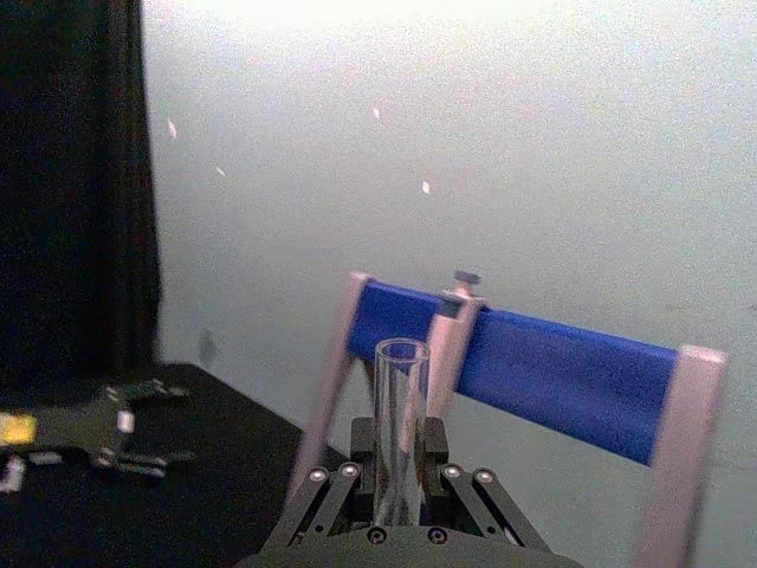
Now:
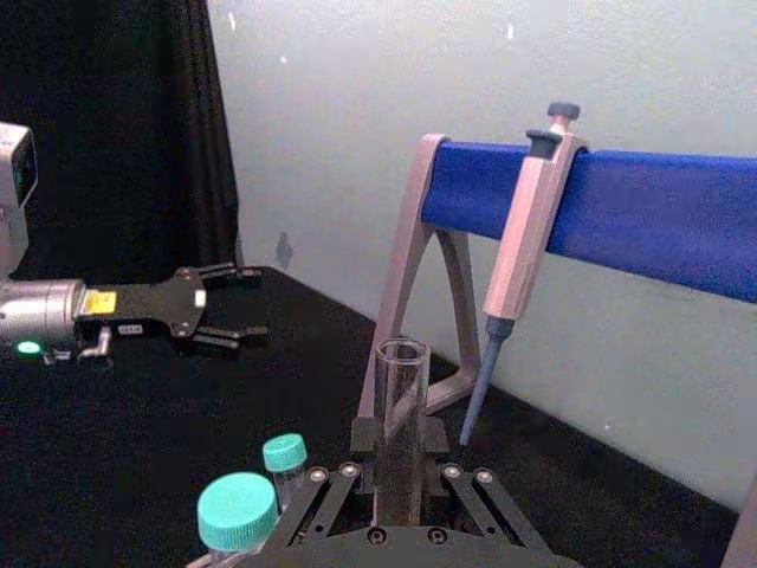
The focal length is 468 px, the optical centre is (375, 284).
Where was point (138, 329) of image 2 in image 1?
[57, 459]
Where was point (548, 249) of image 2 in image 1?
[458, 390]
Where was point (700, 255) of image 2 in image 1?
[575, 408]
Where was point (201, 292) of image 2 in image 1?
[127, 415]
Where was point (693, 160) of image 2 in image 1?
[566, 329]
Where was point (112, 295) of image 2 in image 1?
[31, 422]
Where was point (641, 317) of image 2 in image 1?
[539, 438]
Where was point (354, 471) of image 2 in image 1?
on the gripper
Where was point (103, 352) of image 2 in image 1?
[16, 487]
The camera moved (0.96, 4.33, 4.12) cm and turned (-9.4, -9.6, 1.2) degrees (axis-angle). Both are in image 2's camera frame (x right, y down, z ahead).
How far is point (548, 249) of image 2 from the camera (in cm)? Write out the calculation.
Match in image 1: (458, 390)
Lens distortion: small
Without the rotation = (458, 390) rotated by (9.4, 9.6, -1.2) degrees = (541, 312)
Disparity in y = 312 - 249 = 63 px
Pixels from centre = 312 - 284 = 28 px
Depth = (focal length * move down - pixels from centre * move ahead) / disparity = (468 * 4.33 - 28 * 4.12) / 63 = (2026.44 - 115.36) / 63 = 1911.08 / 63 = 30.3 cm
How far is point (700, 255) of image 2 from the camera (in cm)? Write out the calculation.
Match in image 1: (575, 408)
Lens distortion: small
Without the rotation = (575, 408) rotated by (9.4, 9.6, -1.2) degrees = (670, 331)
Disparity in y = 331 - 255 = 76 px
Pixels from centre = 331 - 284 = 47 px
Depth = (focal length * move down - pixels from centre * move ahead) / disparity = (468 * 4.33 - 47 * 4.12) / 76 = (2026.44 - 193.64) / 76 = 1832.8 / 76 = 24.1 cm
